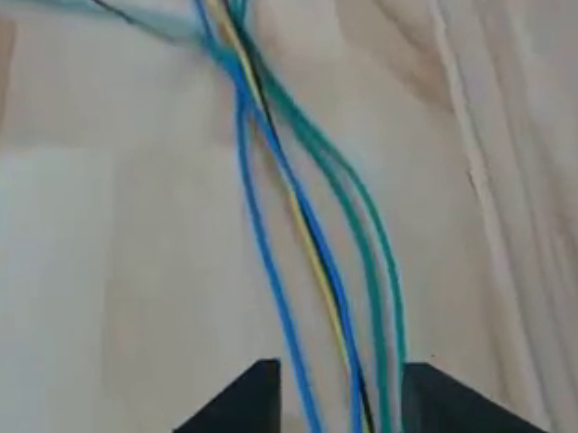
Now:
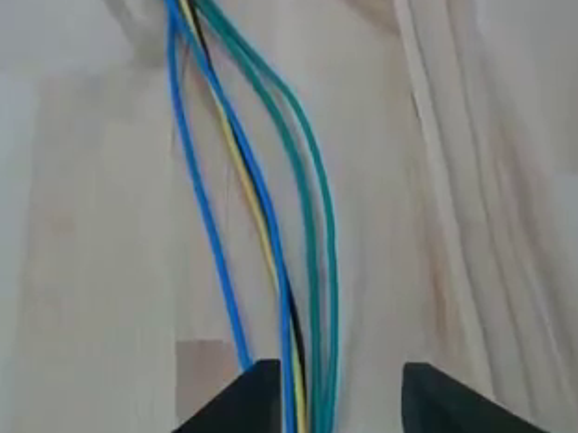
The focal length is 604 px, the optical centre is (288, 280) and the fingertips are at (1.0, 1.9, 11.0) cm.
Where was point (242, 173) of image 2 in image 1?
[309, 247]
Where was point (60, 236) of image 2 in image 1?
[136, 293]
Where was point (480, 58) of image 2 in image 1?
[533, 129]
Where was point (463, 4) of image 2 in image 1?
[514, 79]
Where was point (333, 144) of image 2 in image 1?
[397, 224]
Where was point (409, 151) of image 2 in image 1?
[468, 228]
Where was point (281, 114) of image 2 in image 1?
[347, 195]
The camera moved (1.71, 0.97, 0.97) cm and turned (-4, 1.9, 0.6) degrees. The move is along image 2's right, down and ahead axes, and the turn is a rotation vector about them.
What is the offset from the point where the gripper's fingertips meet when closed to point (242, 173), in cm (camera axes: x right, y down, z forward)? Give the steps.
Match in image 1: (309, 247)
Lens distortion: small
With the camera's turn undone = (309, 247) rotated by (4, -1.9, -0.6) degrees = (288, 204)
Parallax in x = 288 - 242 = 46 px
Pixels from centre = 288 - 288 = 0 px
Depth = (focal length * move right - pixels from centre * move ahead) / parallax = (604 * 1.71 - 0 * 0.97) / 46 = (1032.84 - 0) / 46 = 1032.84 / 46 = 22.5 cm
Right of the camera = (x - centre x) * depth / focal length = (242 - 288) * 22.5 / 604 = -1.7 cm
Down from the camera = (y - centre y) * depth / focal length = (173 - 280) * 22.5 / 604 = -4.0 cm
Offset = (right, down, depth) - fingertips = (-1.7, -4.0, 22.5) - (1.0, 1.9, 11.0) = (-2.7, -5.9, 11.5) cm
Between the fingers? no
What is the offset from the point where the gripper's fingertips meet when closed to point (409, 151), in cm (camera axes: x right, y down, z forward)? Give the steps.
Match in image 1: (468, 228)
Lens distortion: small
With the camera's turn undone = (468, 228) rotated by (4, -1.9, -0.6) degrees = (447, 184)
Parallax in x = 447 - 409 = 38 px
Pixels from centre = 447 - 288 = 159 px
Depth = (focal length * move right - pixels from centre * move ahead) / parallax = (604 * 1.71 - 159 * 0.97) / 38 = (1032.84 - 154.23) / 38 = 878.61 / 38 = 23.1 cm
Right of the camera = (x - centre x) * depth / focal length = (409 - 288) * 23.1 / 604 = 4.6 cm
Down from the camera = (y - centre y) * depth / focal length = (151 - 280) * 23.1 / 604 = -4.9 cm
Offset = (right, down, depth) - fingertips = (4.6, -4.9, 23.1) - (1.0, 1.9, 11.0) = (3.6, -6.8, 12.1) cm
Between the fingers? no
